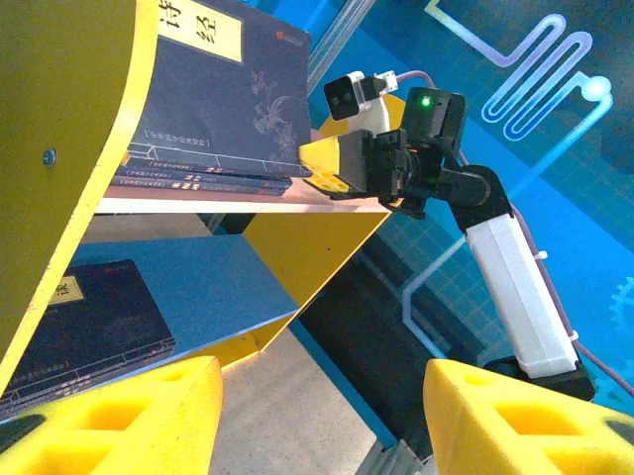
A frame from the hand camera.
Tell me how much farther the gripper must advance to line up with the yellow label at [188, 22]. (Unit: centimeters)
23.8 centimetres

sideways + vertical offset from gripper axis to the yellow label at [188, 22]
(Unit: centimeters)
9.6 centimetres left, 8.5 centimetres up

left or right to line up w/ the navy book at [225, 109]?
Left

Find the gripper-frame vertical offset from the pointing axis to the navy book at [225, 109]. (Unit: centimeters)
2.7 centimetres up

